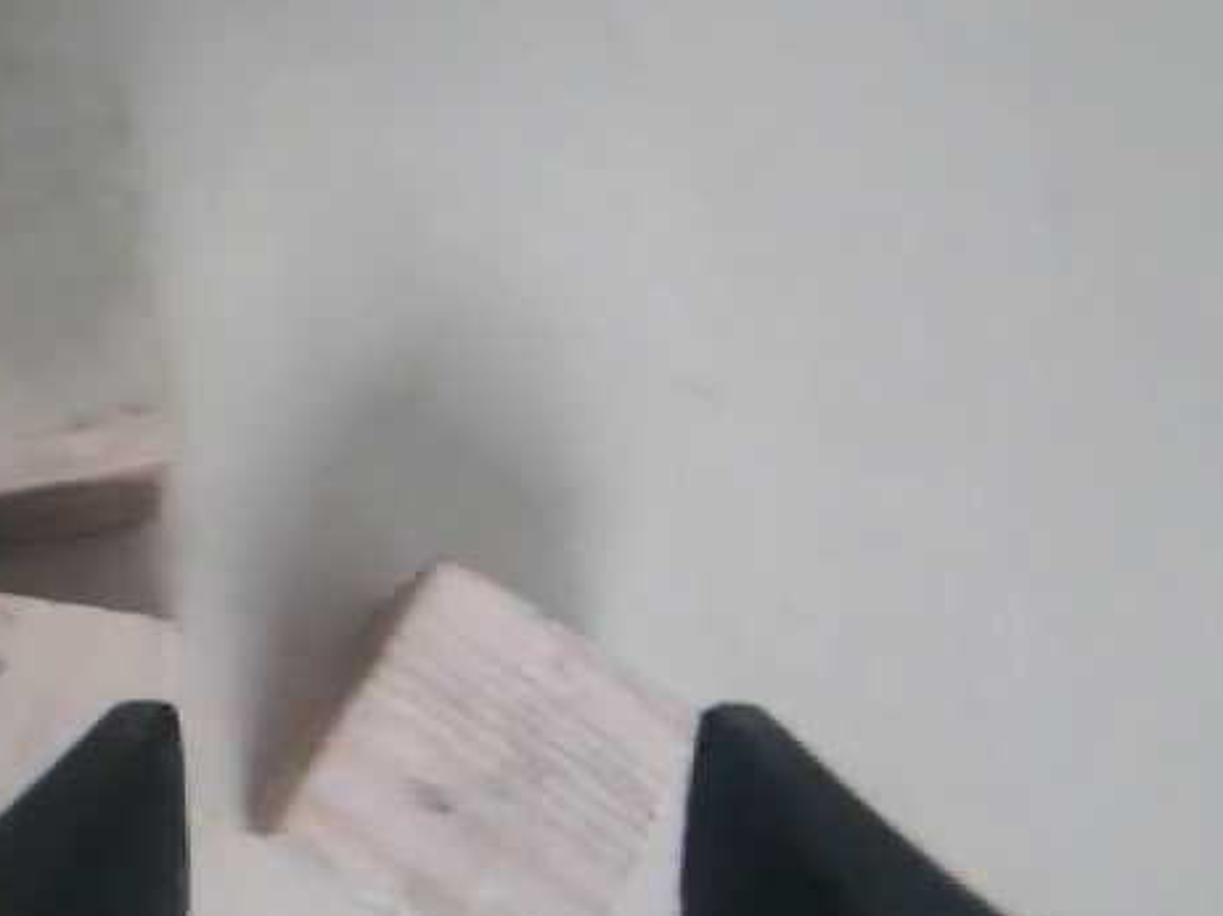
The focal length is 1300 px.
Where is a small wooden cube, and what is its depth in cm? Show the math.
Position in the image: (491, 800)
Opposite edges: (353, 695), (632, 869)
Apparent size = √((632 - 353)² + (869 - 695)²) = 329 px
Physical size ≈ 4.9 cm
Depth = focal length · physical size / apparent size = 1300 · 4.9 / 329 = 19.4 cm
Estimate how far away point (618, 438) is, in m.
0.265
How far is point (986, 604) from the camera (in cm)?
27.3
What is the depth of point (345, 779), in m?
0.189
